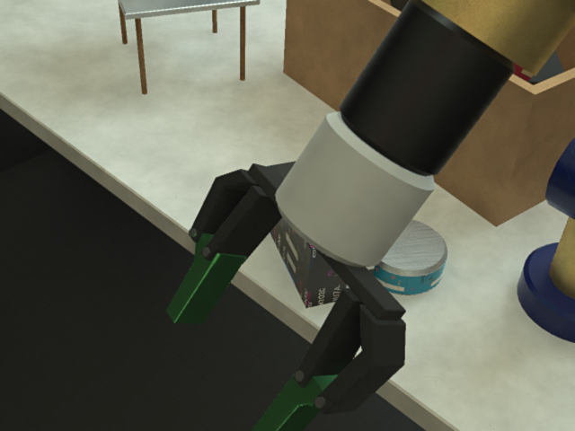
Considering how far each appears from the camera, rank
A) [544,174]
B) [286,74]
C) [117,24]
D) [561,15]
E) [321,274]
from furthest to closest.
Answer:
1. [117,24]
2. [286,74]
3. [544,174]
4. [321,274]
5. [561,15]

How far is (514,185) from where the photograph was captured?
0.808 meters

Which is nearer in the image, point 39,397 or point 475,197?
point 475,197

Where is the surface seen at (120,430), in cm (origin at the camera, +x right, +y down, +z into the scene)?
(-34.7, 44.9, 157.5)

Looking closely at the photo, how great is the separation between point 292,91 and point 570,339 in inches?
20.01

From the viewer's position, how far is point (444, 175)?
876mm

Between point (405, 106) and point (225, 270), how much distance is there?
5.33 inches

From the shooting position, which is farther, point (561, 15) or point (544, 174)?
point (544, 174)

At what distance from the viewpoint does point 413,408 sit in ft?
2.178

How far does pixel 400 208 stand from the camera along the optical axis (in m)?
0.308

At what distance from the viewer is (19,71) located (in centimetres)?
104.7

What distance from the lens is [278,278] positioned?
0.762 m

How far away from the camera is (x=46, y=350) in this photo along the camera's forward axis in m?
1.725

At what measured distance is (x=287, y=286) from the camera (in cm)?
75.4

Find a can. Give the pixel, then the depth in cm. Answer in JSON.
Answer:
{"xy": [413, 261], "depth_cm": 73.8}

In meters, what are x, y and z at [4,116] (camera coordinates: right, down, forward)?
(-0.800, -0.280, 2.132)

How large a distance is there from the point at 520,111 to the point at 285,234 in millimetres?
264

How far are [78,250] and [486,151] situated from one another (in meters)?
1.406
